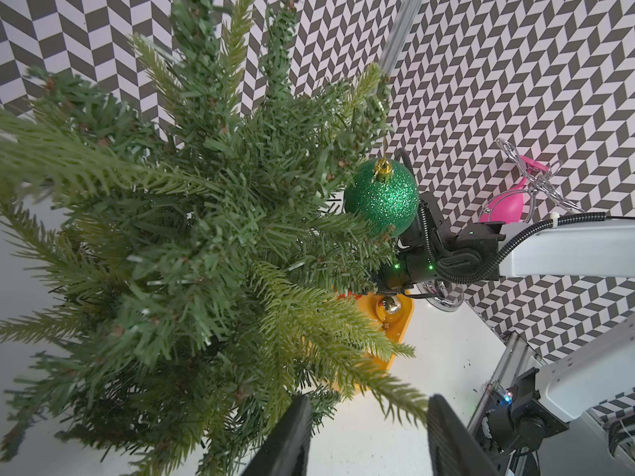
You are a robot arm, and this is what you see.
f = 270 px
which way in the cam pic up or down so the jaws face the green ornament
up
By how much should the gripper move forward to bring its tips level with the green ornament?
approximately 4.6 inches
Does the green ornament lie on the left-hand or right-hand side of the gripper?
right
